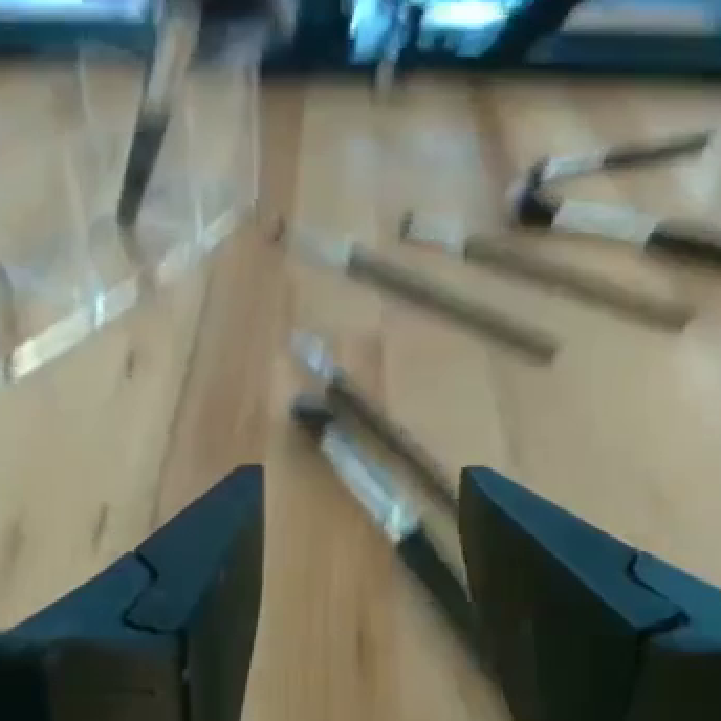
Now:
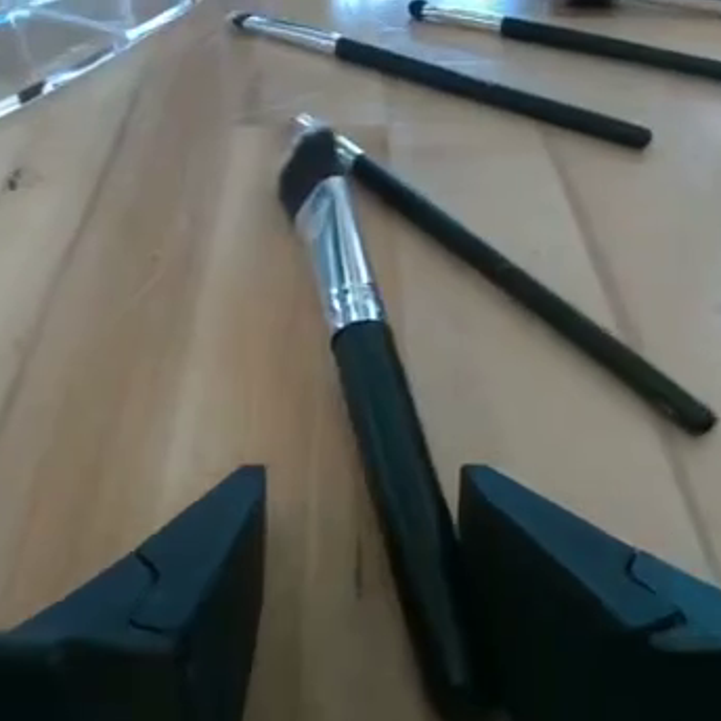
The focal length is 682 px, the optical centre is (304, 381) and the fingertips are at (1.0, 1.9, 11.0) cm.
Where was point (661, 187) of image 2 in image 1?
[560, 393]
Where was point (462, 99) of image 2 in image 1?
[434, 310]
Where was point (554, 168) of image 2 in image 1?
[490, 374]
